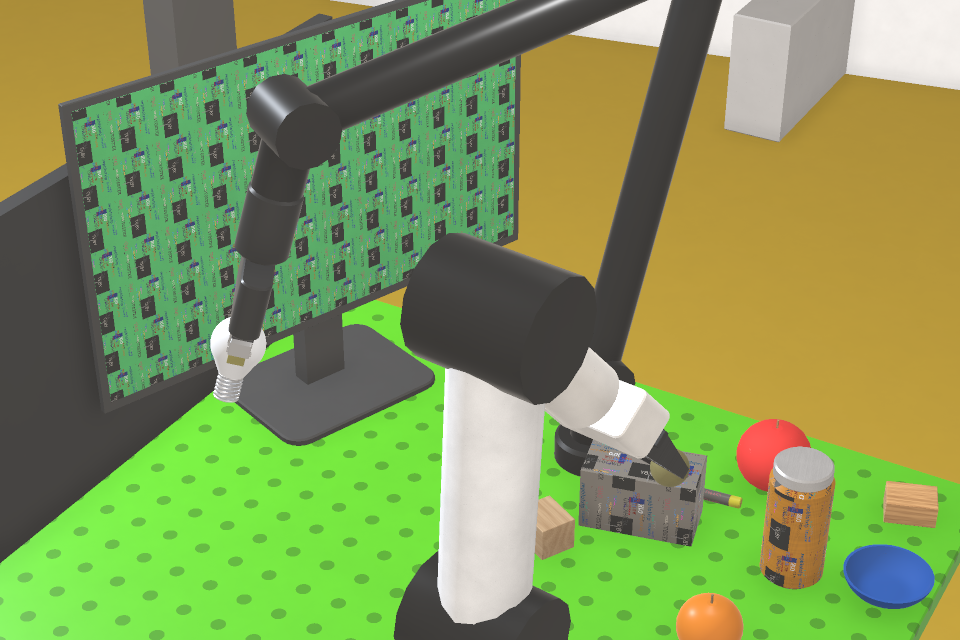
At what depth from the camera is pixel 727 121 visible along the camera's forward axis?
4441 mm

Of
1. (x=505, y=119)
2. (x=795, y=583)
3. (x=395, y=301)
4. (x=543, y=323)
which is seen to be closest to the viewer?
(x=543, y=323)

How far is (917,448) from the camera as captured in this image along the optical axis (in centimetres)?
331.5

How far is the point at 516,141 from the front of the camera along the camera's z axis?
215.9cm

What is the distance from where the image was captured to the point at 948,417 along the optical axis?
11.155 ft

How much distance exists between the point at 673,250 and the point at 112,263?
7.430 ft

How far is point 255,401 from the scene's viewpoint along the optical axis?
2084 millimetres

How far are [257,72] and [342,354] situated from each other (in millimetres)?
417

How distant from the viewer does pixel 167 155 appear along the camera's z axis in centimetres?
182.2

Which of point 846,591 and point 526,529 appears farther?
point 846,591

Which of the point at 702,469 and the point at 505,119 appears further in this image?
the point at 505,119

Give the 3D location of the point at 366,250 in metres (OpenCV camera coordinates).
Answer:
(-0.134, -0.082, 2.069)

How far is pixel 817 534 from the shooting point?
1.775 m

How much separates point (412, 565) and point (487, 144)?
555 mm

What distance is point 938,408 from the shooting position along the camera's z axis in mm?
3426

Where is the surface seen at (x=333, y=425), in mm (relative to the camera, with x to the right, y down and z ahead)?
(-171, 123, 2043)

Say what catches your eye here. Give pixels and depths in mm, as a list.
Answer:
- block (553, 529): 1842 mm
- box (638, 497): 1860 mm

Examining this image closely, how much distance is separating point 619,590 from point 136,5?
12.224ft
